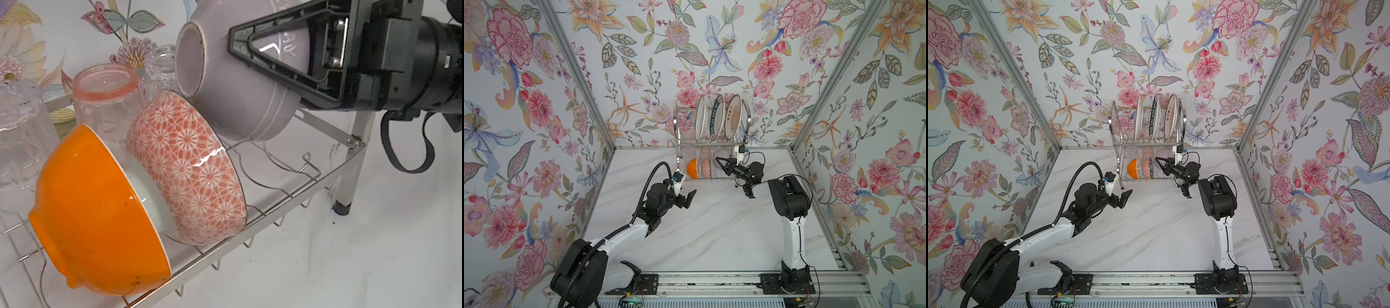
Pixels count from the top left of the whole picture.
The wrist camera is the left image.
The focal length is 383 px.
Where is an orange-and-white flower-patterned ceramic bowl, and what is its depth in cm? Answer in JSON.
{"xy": [192, 164], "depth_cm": 24.1}
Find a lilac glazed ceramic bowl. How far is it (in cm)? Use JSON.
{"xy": [222, 104], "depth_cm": 27.1}
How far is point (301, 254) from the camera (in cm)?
36.0
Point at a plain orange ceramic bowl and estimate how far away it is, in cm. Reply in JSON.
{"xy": [97, 216], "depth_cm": 21.6}
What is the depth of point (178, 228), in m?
0.256
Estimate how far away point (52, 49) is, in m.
0.480
